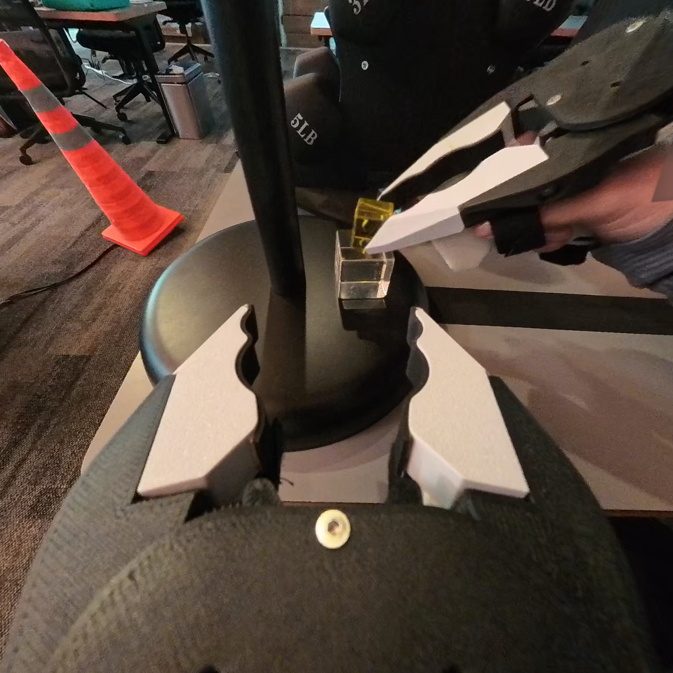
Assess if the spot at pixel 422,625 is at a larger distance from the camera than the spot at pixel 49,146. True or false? false
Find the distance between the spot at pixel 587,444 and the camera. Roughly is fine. about 8 inches
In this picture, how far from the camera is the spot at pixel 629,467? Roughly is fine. about 7 inches
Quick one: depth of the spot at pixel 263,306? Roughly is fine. about 9 inches
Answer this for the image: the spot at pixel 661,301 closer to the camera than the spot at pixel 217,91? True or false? true
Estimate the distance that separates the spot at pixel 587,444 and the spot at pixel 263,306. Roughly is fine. about 10 inches
